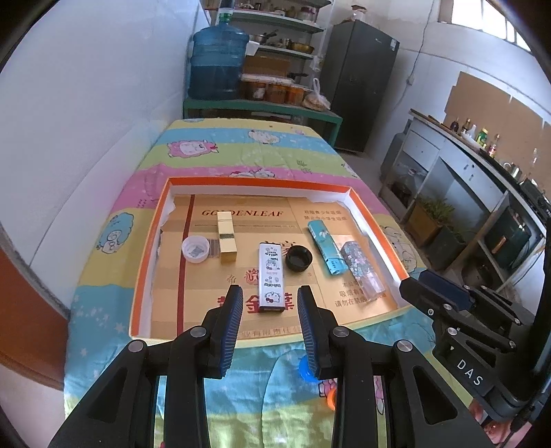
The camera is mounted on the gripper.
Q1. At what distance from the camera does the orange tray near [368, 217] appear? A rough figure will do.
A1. 306 millimetres

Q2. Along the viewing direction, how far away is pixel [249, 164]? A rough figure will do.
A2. 405 millimetres

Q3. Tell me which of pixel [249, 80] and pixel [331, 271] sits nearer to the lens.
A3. pixel [331, 271]

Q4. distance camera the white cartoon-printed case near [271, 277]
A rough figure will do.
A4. 215 millimetres

